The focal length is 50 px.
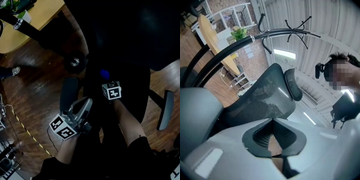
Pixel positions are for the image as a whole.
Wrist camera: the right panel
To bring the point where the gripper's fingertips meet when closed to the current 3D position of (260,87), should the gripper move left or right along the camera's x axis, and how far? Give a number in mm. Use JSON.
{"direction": "left", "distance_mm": 64}

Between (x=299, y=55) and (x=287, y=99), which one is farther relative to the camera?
(x=299, y=55)

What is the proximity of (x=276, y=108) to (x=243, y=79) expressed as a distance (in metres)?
2.699

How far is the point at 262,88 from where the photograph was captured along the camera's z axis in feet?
0.978

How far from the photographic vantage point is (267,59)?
277.8 centimetres

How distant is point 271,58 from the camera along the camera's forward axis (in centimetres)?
267.3

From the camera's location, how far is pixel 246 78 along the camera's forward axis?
243.6 centimetres

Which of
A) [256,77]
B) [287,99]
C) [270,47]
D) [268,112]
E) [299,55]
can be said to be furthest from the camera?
[256,77]

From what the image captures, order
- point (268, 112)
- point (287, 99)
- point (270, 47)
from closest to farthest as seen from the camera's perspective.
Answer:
point (268, 112) → point (287, 99) → point (270, 47)

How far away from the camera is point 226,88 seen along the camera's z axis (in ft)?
4.344

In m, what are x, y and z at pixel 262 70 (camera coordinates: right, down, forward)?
(-0.477, -1.156, 3.077)

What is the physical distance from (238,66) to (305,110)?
4.540 metres

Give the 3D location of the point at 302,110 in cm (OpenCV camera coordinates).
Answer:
(232.9, 144.9, 329.9)

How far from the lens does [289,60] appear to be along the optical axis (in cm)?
224.6

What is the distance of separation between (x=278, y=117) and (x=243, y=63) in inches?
106.60

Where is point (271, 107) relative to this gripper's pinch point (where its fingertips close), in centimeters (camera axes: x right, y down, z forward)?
(0.3, 6.7, 24.4)

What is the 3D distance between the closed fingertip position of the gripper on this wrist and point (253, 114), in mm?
213

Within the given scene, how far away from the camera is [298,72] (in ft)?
7.067

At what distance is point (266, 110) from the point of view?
329mm

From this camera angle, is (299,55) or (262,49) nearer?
(299,55)

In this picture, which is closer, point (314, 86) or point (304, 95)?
point (314, 86)

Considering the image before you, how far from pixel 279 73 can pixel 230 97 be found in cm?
154.1

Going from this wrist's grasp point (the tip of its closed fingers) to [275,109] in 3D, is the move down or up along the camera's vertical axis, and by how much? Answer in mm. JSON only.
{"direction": "down", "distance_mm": 86}

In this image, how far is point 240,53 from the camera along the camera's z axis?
6.194 feet

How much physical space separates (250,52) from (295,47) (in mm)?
1929

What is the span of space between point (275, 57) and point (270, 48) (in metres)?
0.603

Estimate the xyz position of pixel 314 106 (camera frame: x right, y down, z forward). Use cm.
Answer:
(211.8, 75.8, 201.7)
